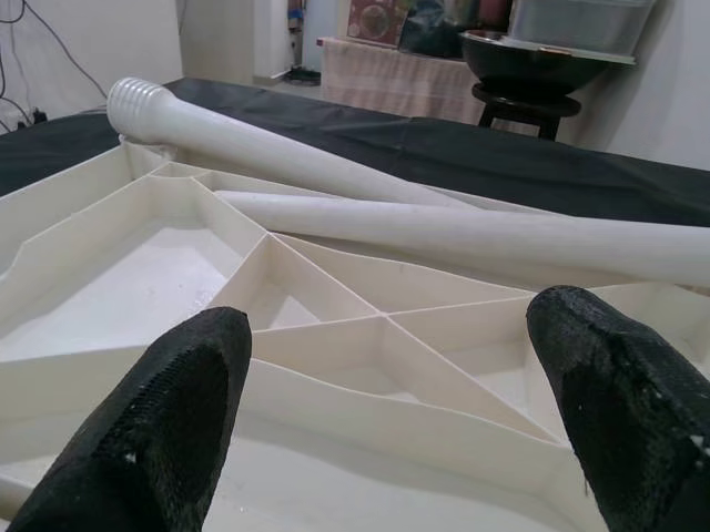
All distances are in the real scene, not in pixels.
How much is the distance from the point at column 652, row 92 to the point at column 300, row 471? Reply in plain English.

My estimate is 1.044 m.

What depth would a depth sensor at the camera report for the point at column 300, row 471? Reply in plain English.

It's roughly 0.193 m from the lens.

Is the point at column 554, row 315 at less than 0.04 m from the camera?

nope

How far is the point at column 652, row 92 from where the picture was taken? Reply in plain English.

0.915 m.

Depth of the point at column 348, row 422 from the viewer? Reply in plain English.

I'd estimate 0.200 m.

